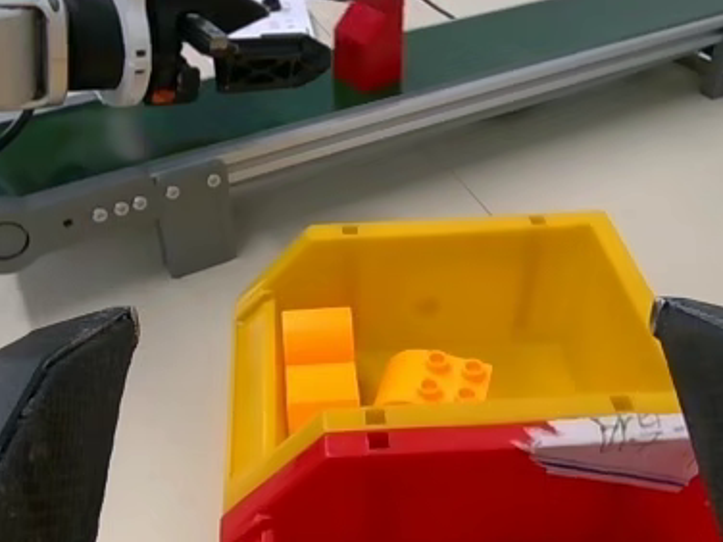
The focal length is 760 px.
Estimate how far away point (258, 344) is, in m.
0.336
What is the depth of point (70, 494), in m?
0.077
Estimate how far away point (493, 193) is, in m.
0.506
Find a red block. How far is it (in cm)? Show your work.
Position in the image: (372, 27)
Edge pixels: (335, 32), (402, 32)
Size in pixels = 402 - 335 = 67 px
True size ≈ 4.1 cm
Distance = focal length × true size / size in pixels = 760 × 4.1 / 67 = 46.5 cm
